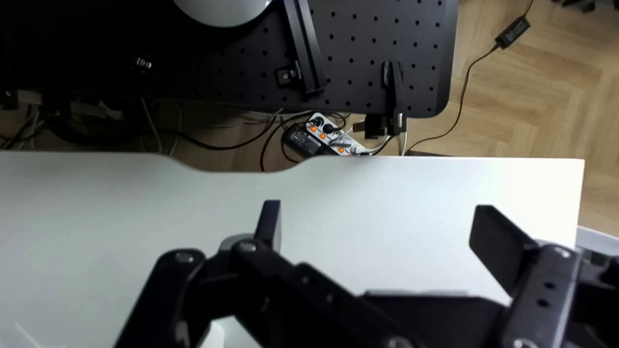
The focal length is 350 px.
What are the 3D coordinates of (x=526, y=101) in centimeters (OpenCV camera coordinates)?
(97.2, -33.5, 160.0)

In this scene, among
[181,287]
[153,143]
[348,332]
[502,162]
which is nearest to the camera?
[348,332]

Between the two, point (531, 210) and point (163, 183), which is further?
point (531, 210)

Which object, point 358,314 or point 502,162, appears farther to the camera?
point 502,162

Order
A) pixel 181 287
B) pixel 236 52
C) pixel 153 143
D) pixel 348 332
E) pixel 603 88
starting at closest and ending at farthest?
pixel 348 332, pixel 181 287, pixel 236 52, pixel 153 143, pixel 603 88

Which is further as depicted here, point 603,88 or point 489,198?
point 603,88

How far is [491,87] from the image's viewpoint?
5.165 feet

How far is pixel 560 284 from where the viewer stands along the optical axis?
3.62 inches

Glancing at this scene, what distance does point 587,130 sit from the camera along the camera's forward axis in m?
1.650

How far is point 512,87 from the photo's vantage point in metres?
1.585

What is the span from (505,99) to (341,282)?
1376 mm

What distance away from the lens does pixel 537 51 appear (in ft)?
5.178

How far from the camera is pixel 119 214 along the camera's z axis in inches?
22.22

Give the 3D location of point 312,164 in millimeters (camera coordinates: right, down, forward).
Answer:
(2, -18, 583)

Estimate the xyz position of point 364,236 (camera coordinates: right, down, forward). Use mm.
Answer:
(91, 105, 608)

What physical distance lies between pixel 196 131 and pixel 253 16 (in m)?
0.970

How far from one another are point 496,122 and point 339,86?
1.307 metres

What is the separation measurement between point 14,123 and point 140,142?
1.310 feet

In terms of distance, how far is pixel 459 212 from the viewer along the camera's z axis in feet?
2.035

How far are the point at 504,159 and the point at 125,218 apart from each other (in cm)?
64.0

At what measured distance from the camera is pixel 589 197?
169.2 cm

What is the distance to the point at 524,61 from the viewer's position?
5.174 ft

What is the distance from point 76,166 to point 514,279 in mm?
608
